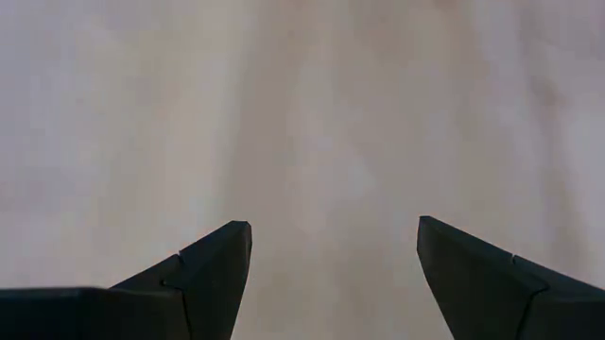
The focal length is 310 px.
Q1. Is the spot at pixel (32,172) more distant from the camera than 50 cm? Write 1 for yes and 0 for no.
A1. 0

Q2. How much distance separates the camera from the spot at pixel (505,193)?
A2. 17.1 cm

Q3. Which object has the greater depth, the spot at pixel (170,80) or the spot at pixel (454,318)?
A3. the spot at pixel (170,80)

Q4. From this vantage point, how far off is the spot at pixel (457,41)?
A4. 20.2 cm

